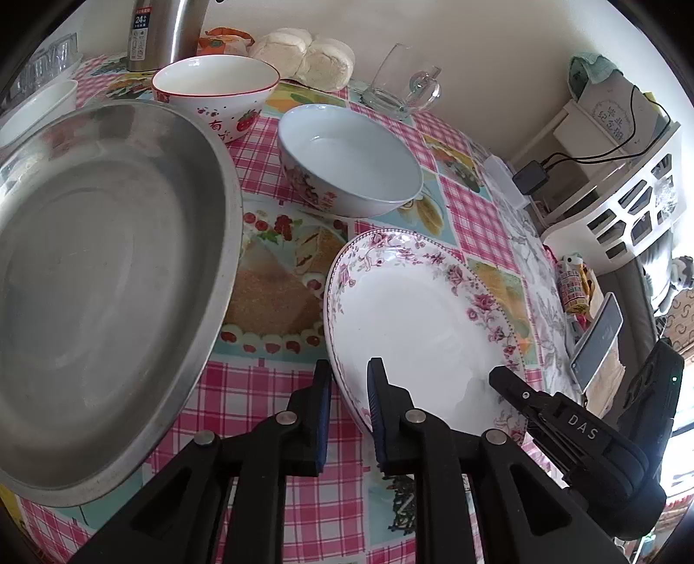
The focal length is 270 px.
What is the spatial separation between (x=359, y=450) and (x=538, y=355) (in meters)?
0.260

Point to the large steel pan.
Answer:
(105,277)

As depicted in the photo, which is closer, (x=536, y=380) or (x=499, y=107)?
(x=536, y=380)

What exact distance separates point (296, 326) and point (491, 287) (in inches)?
8.49

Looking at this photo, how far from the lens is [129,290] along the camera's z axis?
100 millimetres

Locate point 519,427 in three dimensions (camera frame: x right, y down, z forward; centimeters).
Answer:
(12.4, 9.2, 14.4)

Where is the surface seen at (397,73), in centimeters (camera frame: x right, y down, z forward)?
(7.7, -33.1, 28.3)

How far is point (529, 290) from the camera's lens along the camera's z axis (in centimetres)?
30.6

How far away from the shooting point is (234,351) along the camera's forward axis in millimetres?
139

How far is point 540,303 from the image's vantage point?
0.311 m

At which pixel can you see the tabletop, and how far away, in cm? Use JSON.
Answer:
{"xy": [269, 407], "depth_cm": 13.3}

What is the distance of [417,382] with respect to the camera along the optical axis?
16.5 centimetres

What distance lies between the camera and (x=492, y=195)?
0.378m

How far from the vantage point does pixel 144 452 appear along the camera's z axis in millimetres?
57

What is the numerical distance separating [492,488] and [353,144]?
24.6cm

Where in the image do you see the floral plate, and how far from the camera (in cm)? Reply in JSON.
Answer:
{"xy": [416, 321], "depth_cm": 18.7}

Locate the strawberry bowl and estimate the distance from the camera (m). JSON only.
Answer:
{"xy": [217, 98], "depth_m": 0.131}

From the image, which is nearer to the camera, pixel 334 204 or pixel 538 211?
pixel 334 204

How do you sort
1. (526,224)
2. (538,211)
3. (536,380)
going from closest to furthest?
1. (536,380)
2. (526,224)
3. (538,211)

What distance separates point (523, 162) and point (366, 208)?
65.5 cm

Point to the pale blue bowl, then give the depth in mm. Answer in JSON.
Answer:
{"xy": [347, 169], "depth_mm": 200}

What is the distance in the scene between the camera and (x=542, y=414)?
0.411ft
